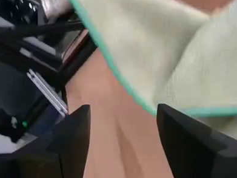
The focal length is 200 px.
Question: fingertips to the towel near (225, 60), forward component along the tool axis only in meters? A rough figure will do.
Answer: 0.06

Question: Need to know: does aligning with the towel near (225, 60) require a leftward move of the jaws?
Answer: No.

